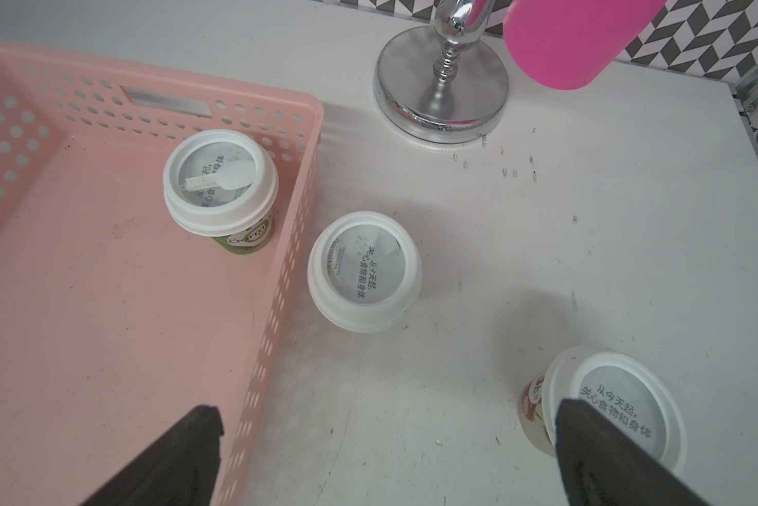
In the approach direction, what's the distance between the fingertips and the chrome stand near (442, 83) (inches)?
12.9 inches

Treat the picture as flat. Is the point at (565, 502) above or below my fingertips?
below

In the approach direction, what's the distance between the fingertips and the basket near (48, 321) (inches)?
5.0 inches

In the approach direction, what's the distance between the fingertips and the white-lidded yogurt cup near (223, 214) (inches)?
5.2 inches

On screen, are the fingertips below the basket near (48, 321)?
yes

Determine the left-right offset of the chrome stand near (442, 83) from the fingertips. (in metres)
right: 0.078 metres

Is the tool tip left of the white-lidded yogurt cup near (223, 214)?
no

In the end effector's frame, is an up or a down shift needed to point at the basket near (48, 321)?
down

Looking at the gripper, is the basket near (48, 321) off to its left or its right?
left

